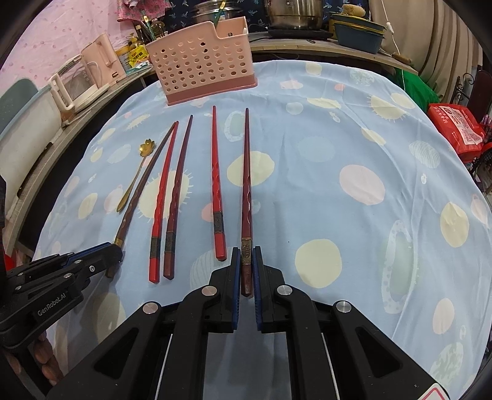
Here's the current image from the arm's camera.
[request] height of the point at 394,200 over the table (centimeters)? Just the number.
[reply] 0.0
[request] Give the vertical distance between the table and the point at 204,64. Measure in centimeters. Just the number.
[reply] 6.1
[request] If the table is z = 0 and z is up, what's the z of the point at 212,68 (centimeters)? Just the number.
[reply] 5.0
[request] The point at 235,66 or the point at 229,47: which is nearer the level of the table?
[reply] point at 235,66
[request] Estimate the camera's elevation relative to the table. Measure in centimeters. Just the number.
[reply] 13.1
